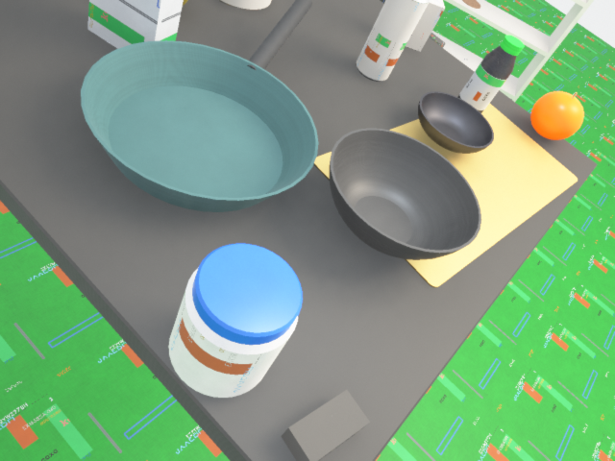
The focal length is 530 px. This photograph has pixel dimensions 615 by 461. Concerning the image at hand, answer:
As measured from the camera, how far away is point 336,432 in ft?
1.31

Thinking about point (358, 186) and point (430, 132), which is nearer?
point (358, 186)

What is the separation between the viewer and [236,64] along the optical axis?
62.6 cm

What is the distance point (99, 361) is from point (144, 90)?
93.2 cm

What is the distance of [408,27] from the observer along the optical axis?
2.380 ft

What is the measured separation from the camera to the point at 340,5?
3.004 ft

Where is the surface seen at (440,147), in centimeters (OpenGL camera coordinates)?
(18.3, 11.5, -73.4)

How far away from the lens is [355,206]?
1.929 feet

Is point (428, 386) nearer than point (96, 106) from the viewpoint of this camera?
Yes

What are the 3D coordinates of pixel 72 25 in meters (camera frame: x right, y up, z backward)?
(-0.277, 0.242, -0.628)

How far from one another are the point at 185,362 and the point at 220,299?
6.8 cm

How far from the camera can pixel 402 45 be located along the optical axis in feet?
2.46

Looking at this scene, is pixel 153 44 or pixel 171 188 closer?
pixel 171 188

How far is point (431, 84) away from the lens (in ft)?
2.79

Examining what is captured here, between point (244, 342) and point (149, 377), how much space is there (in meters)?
1.10

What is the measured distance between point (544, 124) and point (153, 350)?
694mm

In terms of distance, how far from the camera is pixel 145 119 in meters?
0.56
